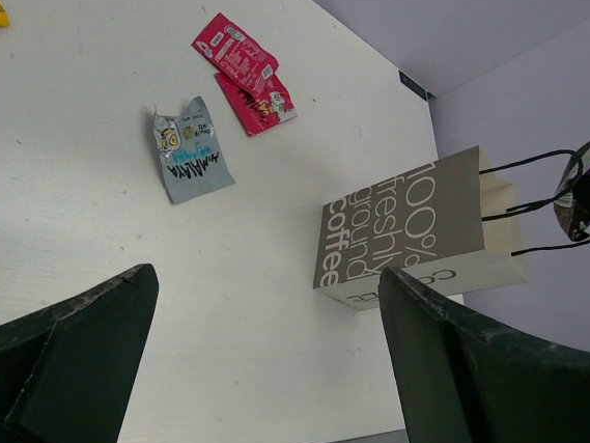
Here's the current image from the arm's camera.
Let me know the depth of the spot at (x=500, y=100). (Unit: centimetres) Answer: Close to 89.2 centimeters.
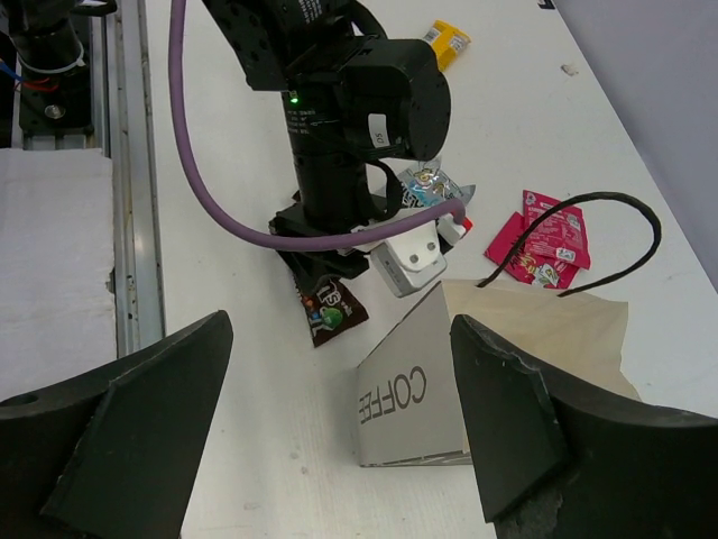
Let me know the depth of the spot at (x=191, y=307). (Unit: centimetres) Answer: Close to 43.2 centimeters.
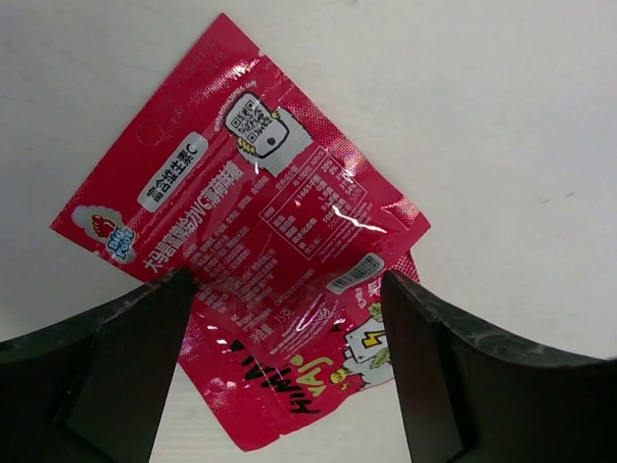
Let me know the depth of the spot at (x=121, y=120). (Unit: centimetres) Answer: Close to 12.2 centimeters.
